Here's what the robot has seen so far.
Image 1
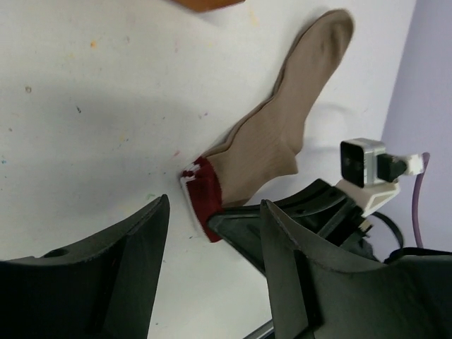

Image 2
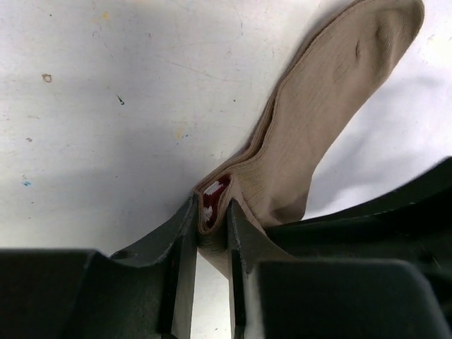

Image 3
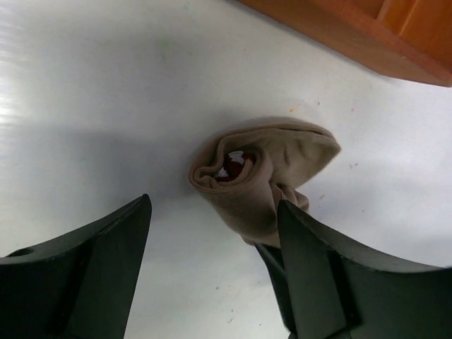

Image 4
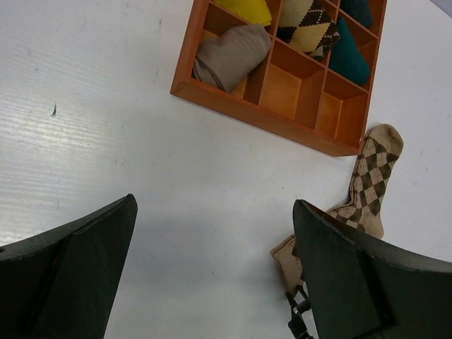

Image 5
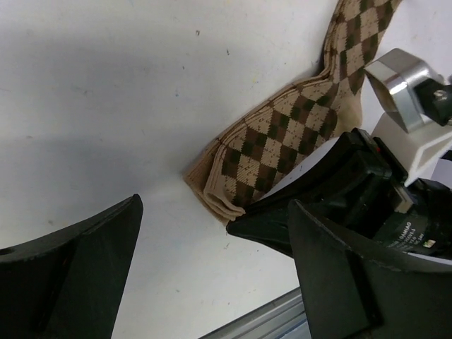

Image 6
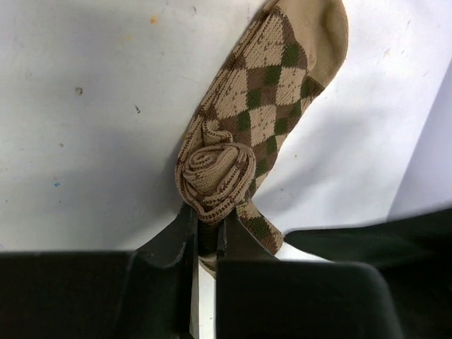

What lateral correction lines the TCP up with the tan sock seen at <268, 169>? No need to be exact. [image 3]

31 millimeters to the right, roughly.

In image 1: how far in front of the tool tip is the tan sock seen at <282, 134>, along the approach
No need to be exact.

Roughly 143 millimeters.

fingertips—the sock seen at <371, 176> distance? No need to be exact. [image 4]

It's 379 millimeters.

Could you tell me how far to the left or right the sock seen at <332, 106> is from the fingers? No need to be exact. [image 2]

Roughly 81 millimeters to the right for the sock seen at <332, 106>.

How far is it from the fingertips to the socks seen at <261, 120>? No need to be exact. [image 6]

62 millimeters in a straight line.

